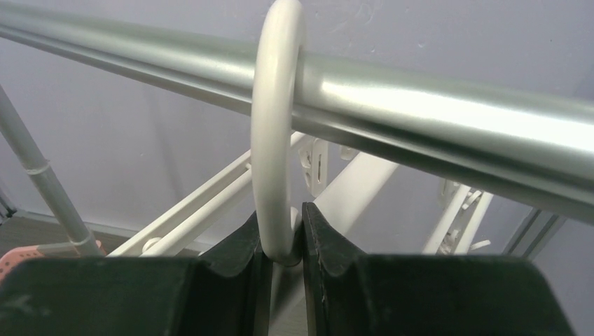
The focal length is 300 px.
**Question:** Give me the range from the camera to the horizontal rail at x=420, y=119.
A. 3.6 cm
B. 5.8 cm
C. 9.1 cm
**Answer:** B

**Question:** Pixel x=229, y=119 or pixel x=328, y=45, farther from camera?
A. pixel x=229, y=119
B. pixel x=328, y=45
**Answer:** A

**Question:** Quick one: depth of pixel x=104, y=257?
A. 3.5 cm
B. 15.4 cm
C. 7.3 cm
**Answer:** A

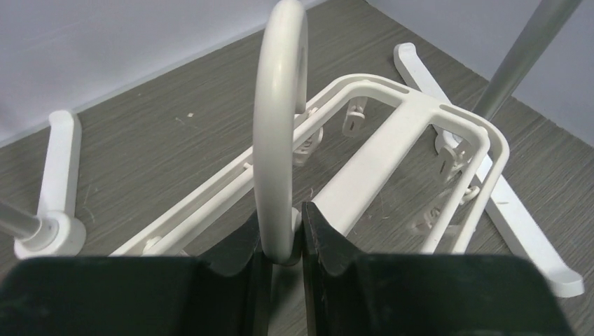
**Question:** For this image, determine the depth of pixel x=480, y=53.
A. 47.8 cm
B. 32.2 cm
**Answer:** A

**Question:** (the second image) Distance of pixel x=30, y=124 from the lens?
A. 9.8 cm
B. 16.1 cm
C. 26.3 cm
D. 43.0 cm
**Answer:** D

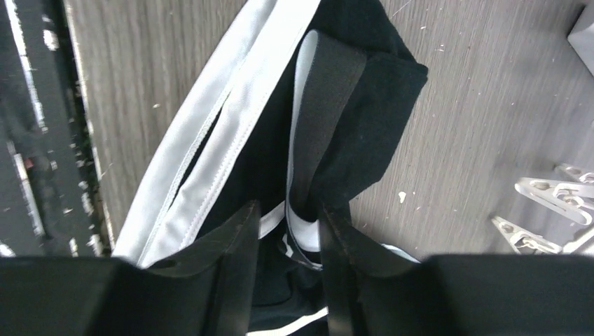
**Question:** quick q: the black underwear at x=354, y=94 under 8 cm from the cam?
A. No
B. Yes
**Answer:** A

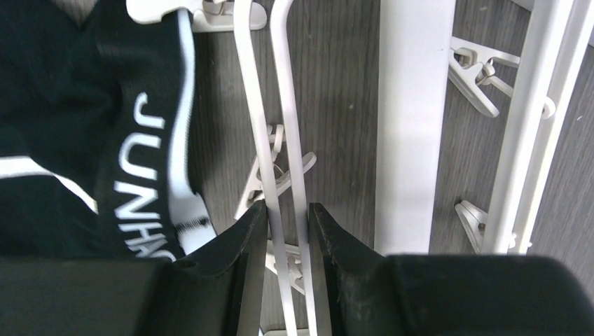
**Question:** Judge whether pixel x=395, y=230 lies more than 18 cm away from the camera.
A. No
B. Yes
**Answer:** A

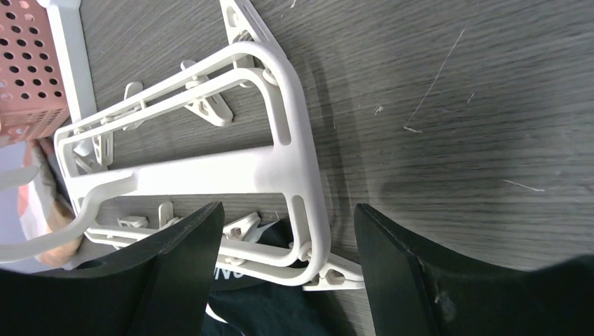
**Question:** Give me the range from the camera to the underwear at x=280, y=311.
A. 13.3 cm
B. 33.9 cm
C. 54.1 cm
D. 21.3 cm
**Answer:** D

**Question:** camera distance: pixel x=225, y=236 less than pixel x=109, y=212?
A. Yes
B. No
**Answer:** A

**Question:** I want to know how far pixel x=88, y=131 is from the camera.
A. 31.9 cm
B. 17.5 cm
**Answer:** A

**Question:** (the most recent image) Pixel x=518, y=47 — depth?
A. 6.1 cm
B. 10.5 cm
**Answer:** B

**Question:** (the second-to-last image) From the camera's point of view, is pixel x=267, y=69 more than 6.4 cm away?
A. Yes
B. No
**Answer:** A

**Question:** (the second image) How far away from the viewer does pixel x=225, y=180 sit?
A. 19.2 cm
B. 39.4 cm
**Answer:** A

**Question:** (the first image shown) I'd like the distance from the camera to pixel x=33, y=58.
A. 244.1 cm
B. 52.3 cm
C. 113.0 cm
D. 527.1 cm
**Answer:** B

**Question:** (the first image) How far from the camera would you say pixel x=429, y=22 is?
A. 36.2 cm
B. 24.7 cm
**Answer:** A

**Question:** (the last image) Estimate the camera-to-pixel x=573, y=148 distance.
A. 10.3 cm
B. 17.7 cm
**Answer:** A

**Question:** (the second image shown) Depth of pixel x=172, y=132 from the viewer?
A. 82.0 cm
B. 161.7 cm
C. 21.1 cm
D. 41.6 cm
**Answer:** D

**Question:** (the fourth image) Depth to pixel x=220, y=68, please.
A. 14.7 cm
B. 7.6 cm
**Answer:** A

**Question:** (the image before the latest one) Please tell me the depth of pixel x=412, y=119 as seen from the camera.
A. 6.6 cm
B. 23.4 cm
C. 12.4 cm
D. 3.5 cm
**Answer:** C

